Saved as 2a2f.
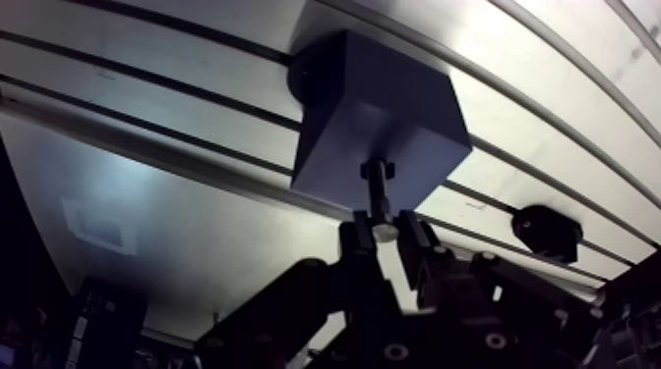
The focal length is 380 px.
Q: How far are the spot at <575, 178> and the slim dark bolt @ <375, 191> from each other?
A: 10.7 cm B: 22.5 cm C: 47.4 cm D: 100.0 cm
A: B
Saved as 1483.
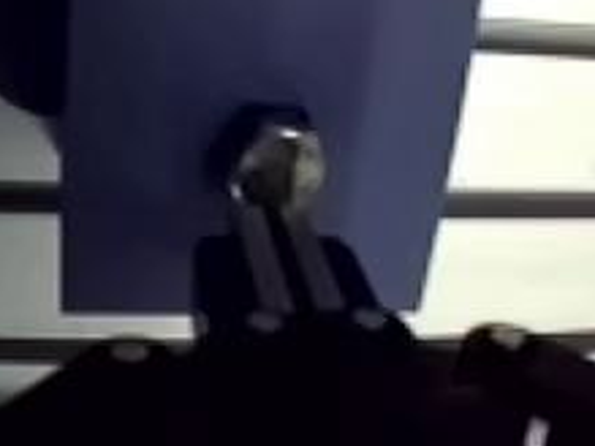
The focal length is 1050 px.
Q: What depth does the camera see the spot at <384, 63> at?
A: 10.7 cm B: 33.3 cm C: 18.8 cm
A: C
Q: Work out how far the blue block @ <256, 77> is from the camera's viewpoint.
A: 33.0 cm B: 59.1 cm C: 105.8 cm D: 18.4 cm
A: D
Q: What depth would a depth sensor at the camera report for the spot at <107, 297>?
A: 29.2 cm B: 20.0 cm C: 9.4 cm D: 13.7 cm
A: B
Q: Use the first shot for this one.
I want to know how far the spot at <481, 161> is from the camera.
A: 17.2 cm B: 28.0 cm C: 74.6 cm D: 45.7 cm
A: B
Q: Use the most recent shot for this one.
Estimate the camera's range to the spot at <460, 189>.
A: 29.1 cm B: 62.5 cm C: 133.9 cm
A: A
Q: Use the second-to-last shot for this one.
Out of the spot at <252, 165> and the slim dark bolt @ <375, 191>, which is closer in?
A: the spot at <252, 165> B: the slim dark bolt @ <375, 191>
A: B
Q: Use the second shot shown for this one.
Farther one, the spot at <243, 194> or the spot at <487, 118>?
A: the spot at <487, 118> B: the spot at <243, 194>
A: A
